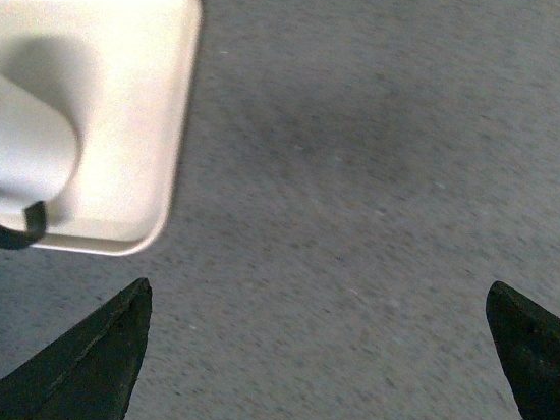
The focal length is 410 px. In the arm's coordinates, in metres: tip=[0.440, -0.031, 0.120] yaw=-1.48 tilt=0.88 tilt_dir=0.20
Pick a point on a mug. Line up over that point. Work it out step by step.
Mug: pixel (8, 146)
Where the gripper would land: (332, 328)
Offset right in the image ≈ -0.189 m
Offset up in the image ≈ 0.099 m
Image right, in the arm's axes = (cos(yaw), sin(yaw)) = (cos(-1.48), sin(-1.48)) = (0.091, -0.996)
Image up, in the arm's axes = (-sin(yaw), cos(yaw)) = (0.996, 0.091)
Move = offset right * image right + offset up * image up = -0.189 * (0.091, -0.996) + 0.099 * (0.996, 0.091) = (0.081, 0.197) m
Target = tip + move = (0.440, -0.031) + (0.081, 0.197) = (0.521, 0.166) m
Distance to move = sqrt(0.081^2 + 0.197^2) = 0.213 m
Lined up before moving (within 0.02 m)? 0.213 >= 0.02, so no
